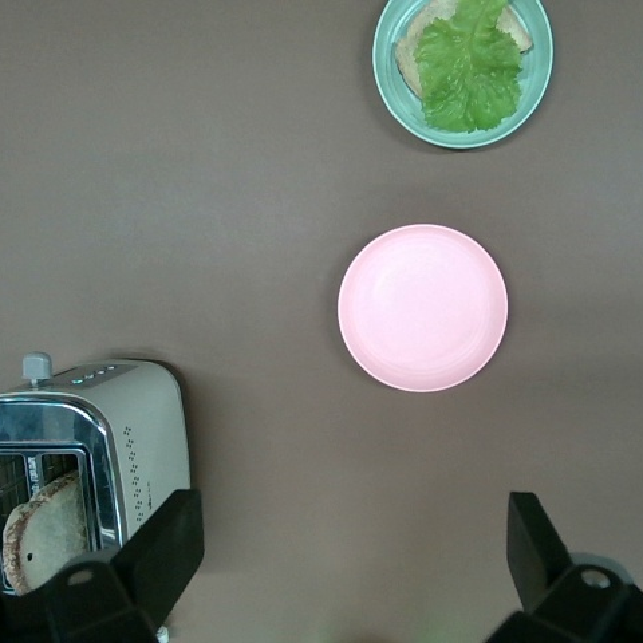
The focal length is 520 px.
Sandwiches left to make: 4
[request] how wide would u say the pale pink plate at (422, 306) is
Answer in cm. Tell me briefly.
[reply] Close to 20.0 cm.
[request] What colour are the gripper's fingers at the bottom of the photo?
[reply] The gripper's fingers are black.
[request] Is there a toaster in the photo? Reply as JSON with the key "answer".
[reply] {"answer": "yes"}
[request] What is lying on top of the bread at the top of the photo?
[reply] A lettuce leaf
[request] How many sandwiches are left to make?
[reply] 4 sandwiches
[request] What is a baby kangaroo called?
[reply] A joey
